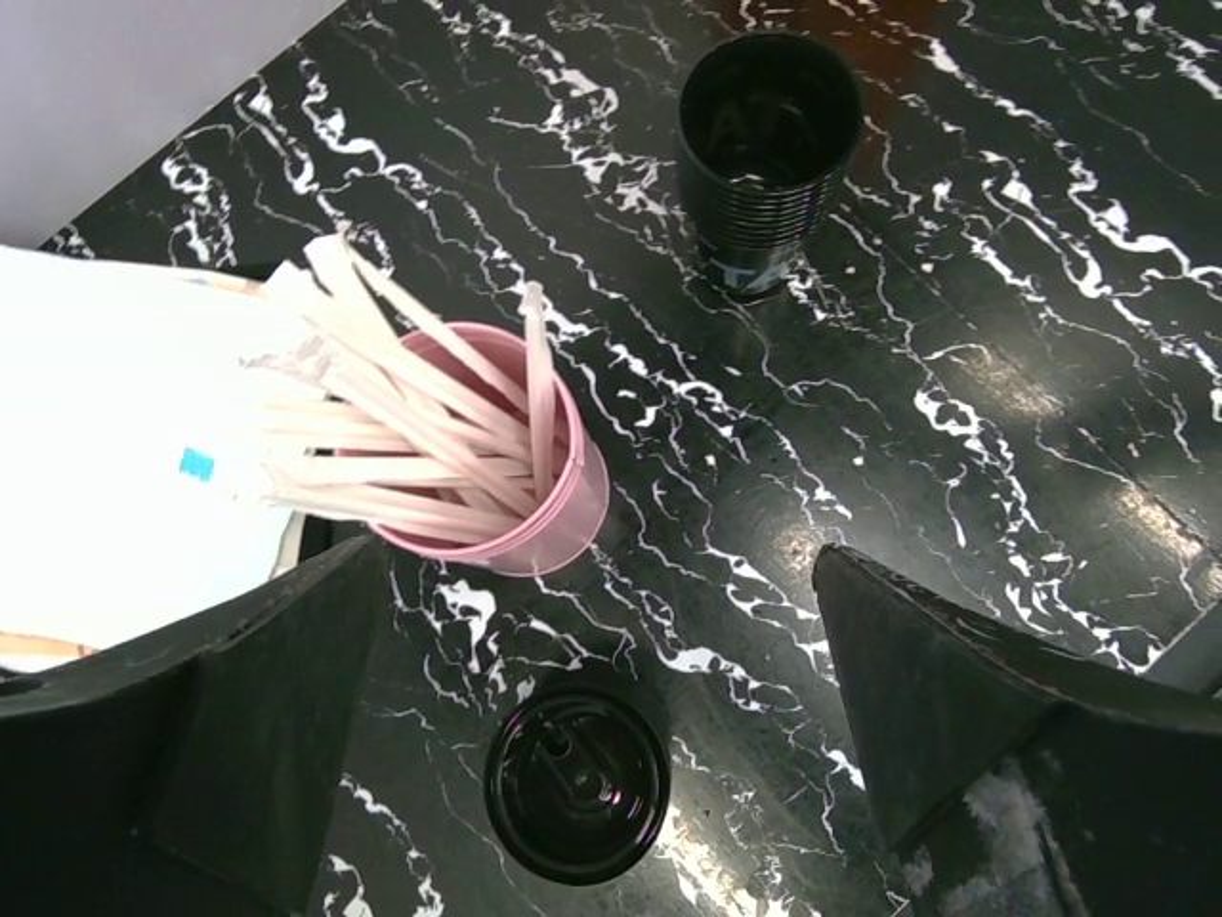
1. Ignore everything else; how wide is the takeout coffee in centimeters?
Around 9.0 cm across.
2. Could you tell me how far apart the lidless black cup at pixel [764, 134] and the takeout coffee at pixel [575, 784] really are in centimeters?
Around 36.0 cm, point to point.
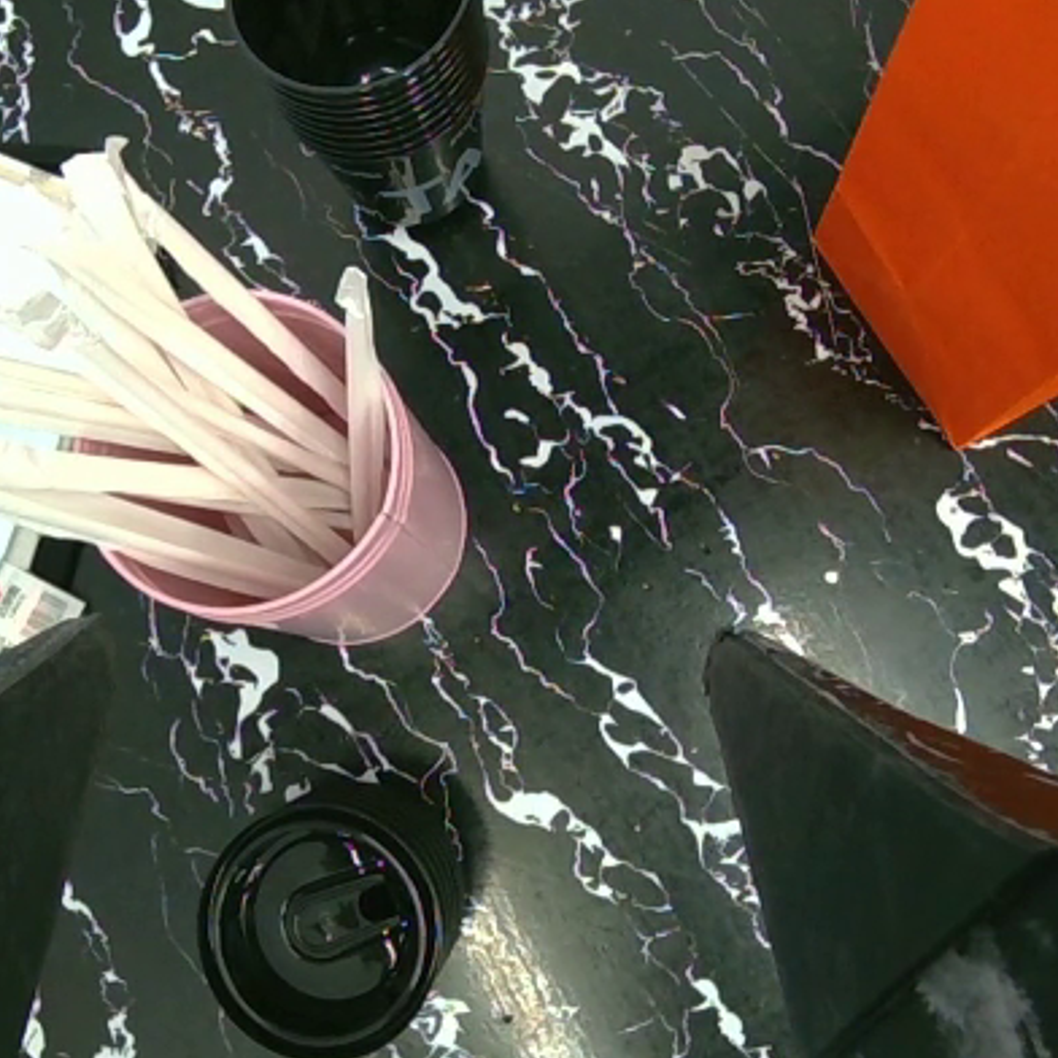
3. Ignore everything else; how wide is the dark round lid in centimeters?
Around 8.7 cm across.
